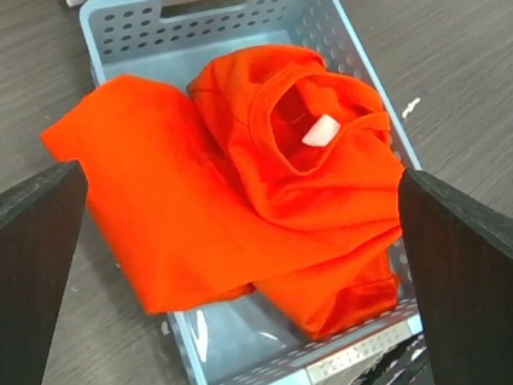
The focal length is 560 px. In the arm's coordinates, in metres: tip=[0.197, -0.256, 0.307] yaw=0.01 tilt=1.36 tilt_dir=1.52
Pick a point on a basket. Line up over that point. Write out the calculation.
Basket: pixel (246, 357)
Where the gripper would land: (154, 288)
Error right in the image ≈ 0.084 m
Error up in the image ≈ -0.027 m
Image right, in the arm's axes = (cos(yaw), sin(yaw)) = (cos(0.01), sin(0.01)) = (1.000, 0.010)
Image up, in the arm's axes = (-sin(yaw), cos(yaw)) = (-0.010, 1.000)
Move = error right × image right + error up × image up = 0.084 × (1.000, 0.010) + (-0.027) × (-0.010, 1.000) = (0.084, -0.026) m
Target = tip + move = (0.197, -0.256) + (0.084, -0.026) = (0.281, -0.282) m
Distance to move = √(0.084² + (-0.026)²) = 0.088 m
Lined up before moving (within 0.02 m)? 0.088 ≥ 0.02, so no
